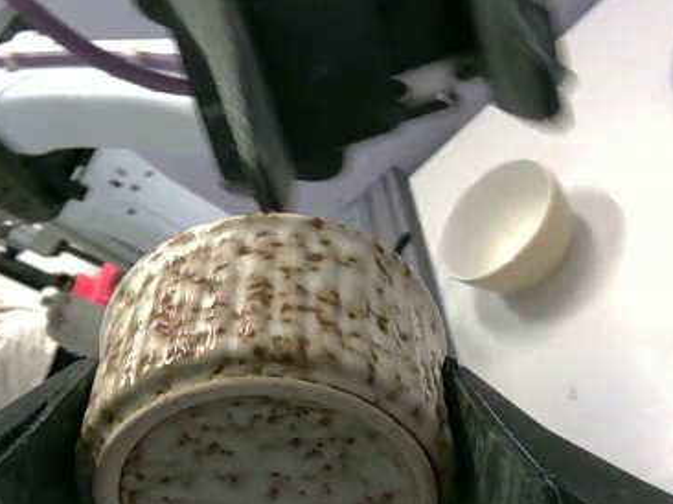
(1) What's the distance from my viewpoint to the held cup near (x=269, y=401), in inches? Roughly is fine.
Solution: about 4 in
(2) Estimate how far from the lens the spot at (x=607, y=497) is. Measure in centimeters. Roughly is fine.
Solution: about 8 cm
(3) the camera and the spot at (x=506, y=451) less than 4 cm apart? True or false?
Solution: false
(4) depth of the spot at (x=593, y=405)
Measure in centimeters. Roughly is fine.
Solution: about 51 cm
